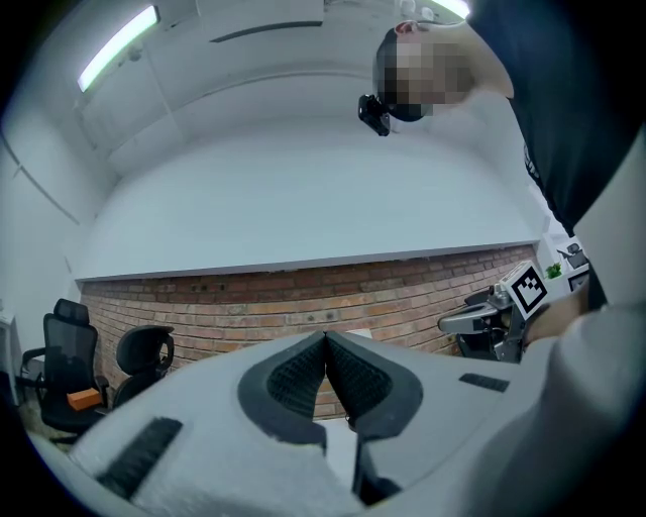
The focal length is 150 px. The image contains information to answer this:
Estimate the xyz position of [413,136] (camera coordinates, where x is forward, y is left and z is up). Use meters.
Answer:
(1.256, -0.973, 1.304)

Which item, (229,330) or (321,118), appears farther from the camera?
(321,118)

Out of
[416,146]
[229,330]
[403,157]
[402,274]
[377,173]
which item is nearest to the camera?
[229,330]

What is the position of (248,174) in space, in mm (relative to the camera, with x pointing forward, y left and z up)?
(875, 498, 545)

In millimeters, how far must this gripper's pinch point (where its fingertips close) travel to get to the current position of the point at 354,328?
619

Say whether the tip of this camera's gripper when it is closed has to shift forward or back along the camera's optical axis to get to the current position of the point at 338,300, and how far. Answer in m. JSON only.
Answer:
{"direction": "forward", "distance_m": 0.593}

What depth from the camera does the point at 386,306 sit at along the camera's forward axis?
691 millimetres

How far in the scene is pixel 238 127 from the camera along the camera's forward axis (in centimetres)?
127.2

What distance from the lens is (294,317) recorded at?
2.178 feet

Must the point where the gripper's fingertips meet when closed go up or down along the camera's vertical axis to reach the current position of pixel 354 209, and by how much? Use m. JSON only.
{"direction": "up", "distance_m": 0.294}

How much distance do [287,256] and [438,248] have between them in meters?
0.749

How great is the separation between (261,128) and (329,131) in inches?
27.74

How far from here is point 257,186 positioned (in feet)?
2.693

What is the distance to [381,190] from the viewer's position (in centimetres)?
82.5

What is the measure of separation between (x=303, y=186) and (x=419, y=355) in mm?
897

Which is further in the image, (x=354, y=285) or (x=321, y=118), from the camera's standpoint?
(x=321, y=118)

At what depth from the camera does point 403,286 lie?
0.734 meters

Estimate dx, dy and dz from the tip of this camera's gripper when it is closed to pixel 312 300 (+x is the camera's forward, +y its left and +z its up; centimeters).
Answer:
(59.0, 6.3, -15.6)

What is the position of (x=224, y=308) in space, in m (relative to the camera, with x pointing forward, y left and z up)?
(0.666, 0.502, -0.264)

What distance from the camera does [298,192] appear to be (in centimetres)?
79.7

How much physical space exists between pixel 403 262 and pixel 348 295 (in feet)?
1.210

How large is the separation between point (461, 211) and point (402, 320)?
2.744 feet

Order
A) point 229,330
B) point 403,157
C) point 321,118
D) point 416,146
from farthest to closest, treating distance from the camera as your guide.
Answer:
point 321,118 > point 416,146 > point 403,157 > point 229,330

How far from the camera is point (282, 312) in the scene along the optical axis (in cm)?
67.2

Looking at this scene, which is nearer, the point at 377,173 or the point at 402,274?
the point at 402,274

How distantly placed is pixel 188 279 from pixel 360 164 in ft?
4.351

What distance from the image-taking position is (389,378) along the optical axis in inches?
2.02
